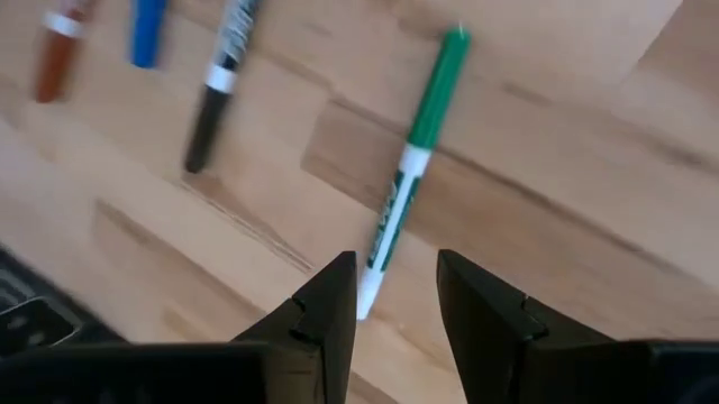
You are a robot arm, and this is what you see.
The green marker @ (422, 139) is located 6.0 cm from the end effector's fingertips.
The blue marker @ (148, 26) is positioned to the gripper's left.
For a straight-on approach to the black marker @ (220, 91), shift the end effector 8.0 cm left and 4.5 cm up.
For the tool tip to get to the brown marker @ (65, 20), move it 17.0 cm left, 7.9 cm up and 11.7 cm forward.
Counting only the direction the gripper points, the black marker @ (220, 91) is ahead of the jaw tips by 8.4 cm.
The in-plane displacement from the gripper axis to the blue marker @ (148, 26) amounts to 11.7 cm left and 7.4 cm up.
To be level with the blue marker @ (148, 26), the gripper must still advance 10.0 cm.
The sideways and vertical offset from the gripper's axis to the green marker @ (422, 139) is 1.2 cm right and 2.7 cm up.
